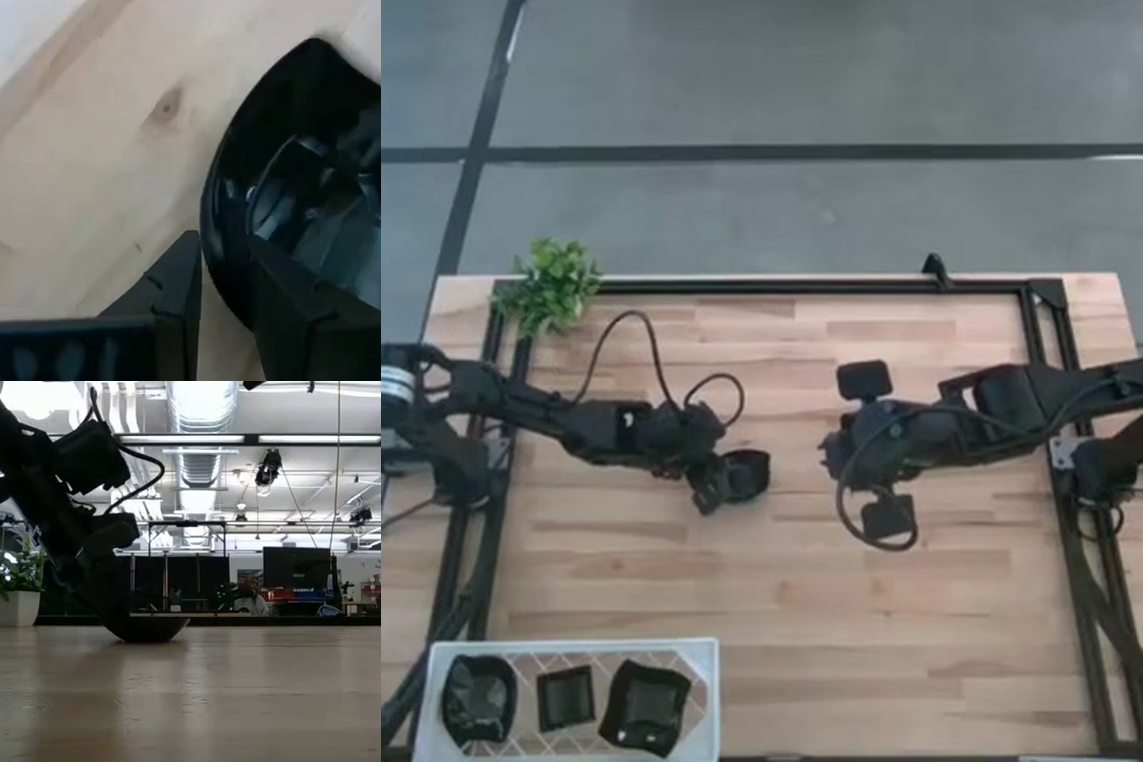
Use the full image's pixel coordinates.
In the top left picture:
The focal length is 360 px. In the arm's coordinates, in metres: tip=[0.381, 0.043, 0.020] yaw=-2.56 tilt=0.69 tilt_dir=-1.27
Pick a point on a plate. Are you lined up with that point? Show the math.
Plate: pixel (339, 200)
Going straight down, the gripper lands at: (226, 248)
Gap right in the image ≈ 0.037 m
Gap up in the image ≈ 0.015 m
Image right, in the arm's axes = (cos(yaw), sin(yaw)) = (cos(-2.56), sin(-2.56)) = (-0.836, -0.549)
Image up, in the arm's axes = (-sin(yaw), cos(yaw)) = (0.549, -0.836)
Move = gap right · image right + gap up · image up = 0.037 · (-0.836, -0.549) + 0.015 · (0.549, -0.836) = (-0.023, -0.033) m
New position = tip + move = (0.381, 0.043) + (-0.023, -0.033) = (0.358, 0.010) m
Length of the move = √((-0.023)² + (-0.033)²) = 0.040 m
Lined up (within 0.02 m)? 0.040 ≥ 0.02, so no
